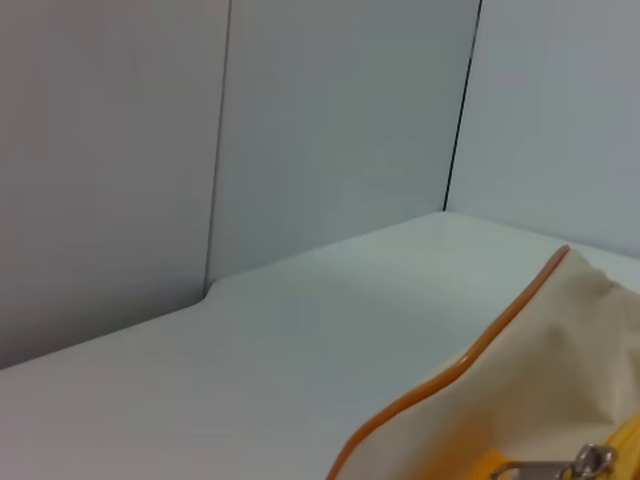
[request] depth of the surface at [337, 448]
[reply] 0.384 m
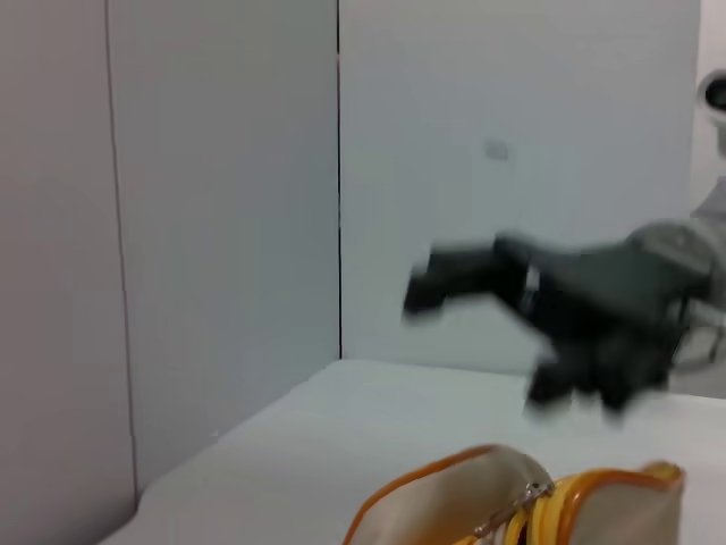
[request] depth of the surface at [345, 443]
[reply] 0.636 m
